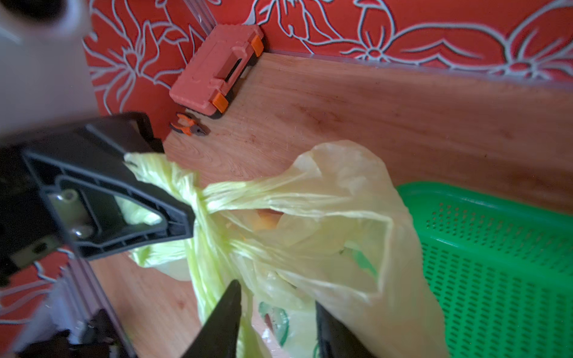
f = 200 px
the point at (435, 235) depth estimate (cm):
30
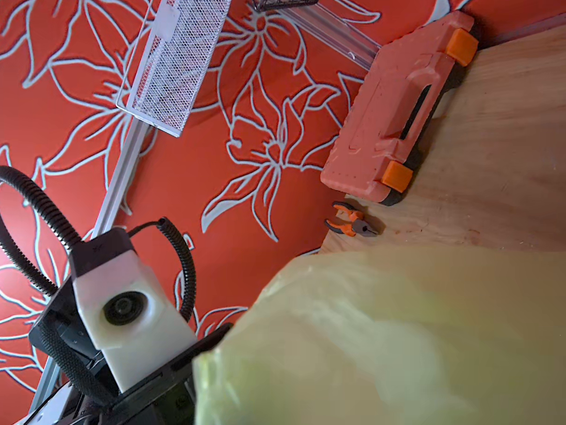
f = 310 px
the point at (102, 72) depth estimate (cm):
54
